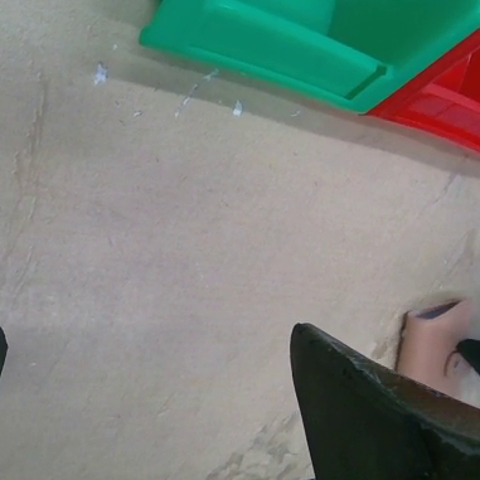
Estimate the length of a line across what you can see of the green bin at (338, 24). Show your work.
True size ≈ 13.0 cm
Opposite edges: (144, 29), (475, 29)
Size in the image = 475 - 144 = 331 px
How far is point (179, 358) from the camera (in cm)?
26.5
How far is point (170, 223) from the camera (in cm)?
23.8
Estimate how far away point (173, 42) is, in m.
0.185
